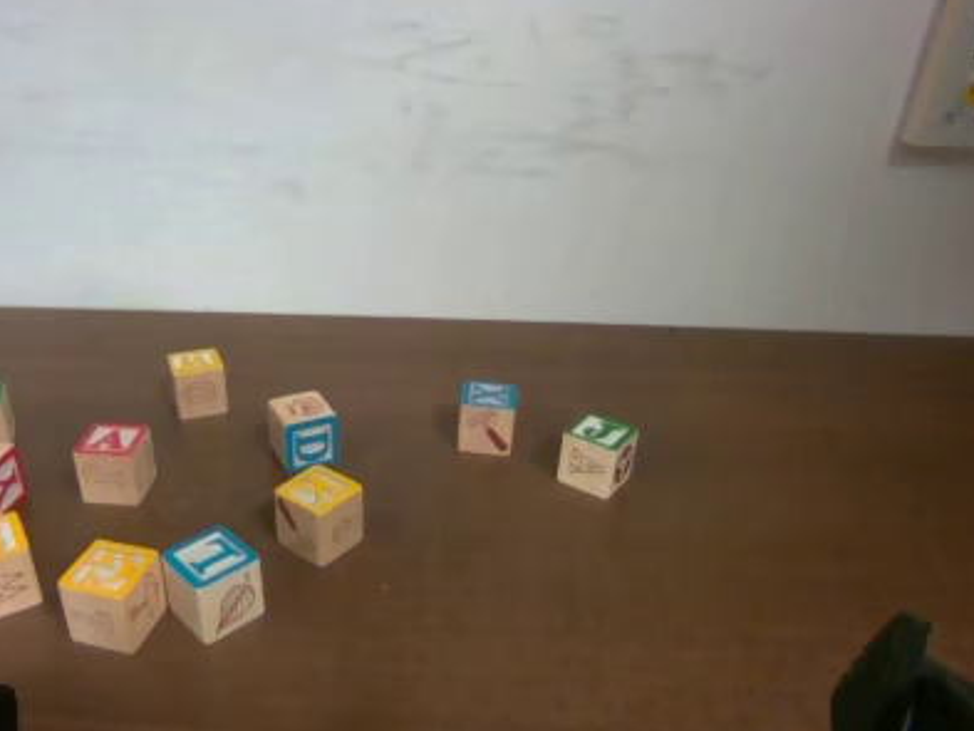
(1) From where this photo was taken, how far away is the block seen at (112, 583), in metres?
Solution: about 0.321 metres
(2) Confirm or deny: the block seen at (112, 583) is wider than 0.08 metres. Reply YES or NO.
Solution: NO
